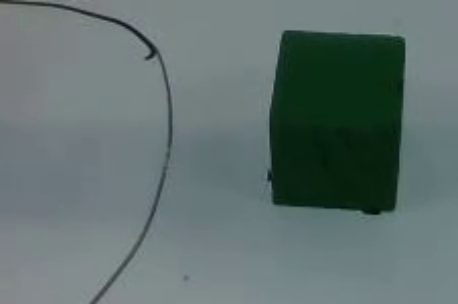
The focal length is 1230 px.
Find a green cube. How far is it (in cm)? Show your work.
Pixel: (339, 84)
Edge pixels: (330, 207), (341, 35)
Size in the image = sqrt((341 - 330)**2 + (207 - 35)**2) = 172 px
Physical size ~ 6.7 cm
Distance = focal length * physical size / size in the image = 1230 * 6.7 / 172 = 47.9 cm
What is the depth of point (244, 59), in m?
0.545
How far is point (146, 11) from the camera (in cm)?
56.7
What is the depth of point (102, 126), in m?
0.517
